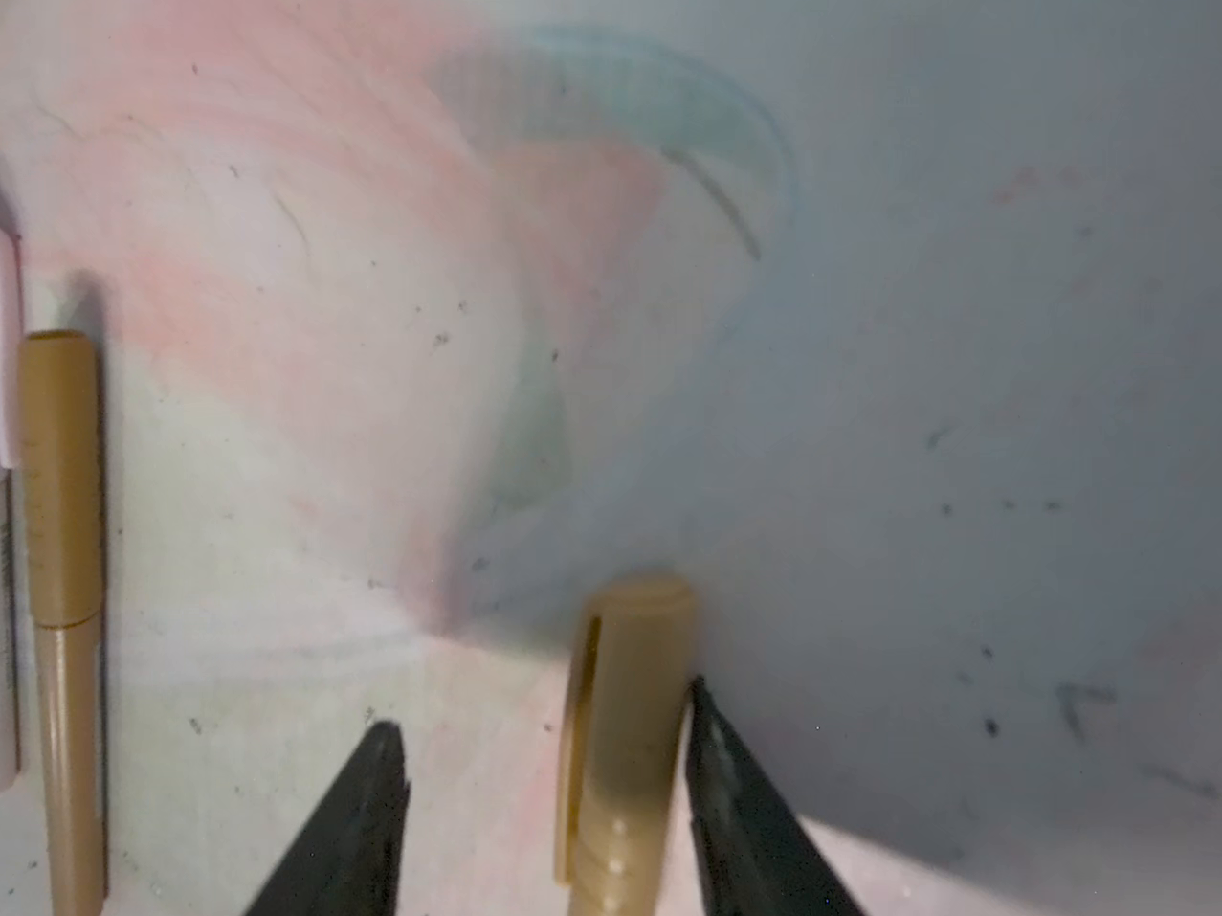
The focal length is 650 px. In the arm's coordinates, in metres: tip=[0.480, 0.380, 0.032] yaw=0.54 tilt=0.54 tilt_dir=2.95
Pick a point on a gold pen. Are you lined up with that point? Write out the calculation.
Gold pen: at (632, 654)
Going straight down, the gripper lands at: (557, 711)
Offset right in the image: about 0.014 m
Offset up in the image: about 0.016 m
Image right, in the arm's axes = (cos(yaw), sin(yaw)) = (cos(0.54), sin(0.54)) = (0.858, 0.514)
Image up, in the arm's axes = (-sin(yaw), cos(yaw)) = (-0.514, 0.858)
Move = offset right * image right + offset up * image up = 0.014 * (0.858, 0.514) + 0.016 * (-0.514, 0.858) = (0.004, 0.021) m
Target = tip + move = (0.480, 0.380) + (0.004, 0.021) = (0.484, 0.401) m
Length of the move = sqrt(0.004^2 + 0.021^2) = 0.021 m
Lined up (within 0.02 m)? 0.021 >= 0.02, so no
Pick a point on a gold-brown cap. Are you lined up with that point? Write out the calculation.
Gold-brown cap: at (57, 374)
Going straight down, the gripper lands at: (557, 711)
Offset right in the image: about -0.099 m
Offset up in the image: about 0.048 m
Image right, in the arm's axes = (cos(yaw), sin(yaw)) = (cos(0.54), sin(0.54)) = (0.858, 0.514)
Image up, in the arm's axes = (-sin(yaw), cos(yaw)) = (-0.514, 0.858)
Move = offset right * image right + offset up * image up = -0.099 * (0.858, 0.514) + 0.048 * (-0.514, 0.858) = (-0.110, -0.010) m
Target = tip + move = (0.480, 0.380) + (-0.110, -0.010) = (0.370, 0.370) m
Length of the move = sqrt((-0.110)^2 + (-0.010)^2) = 0.110 m
Lined up (within 0.02 m)? 0.110 >= 0.02, so no
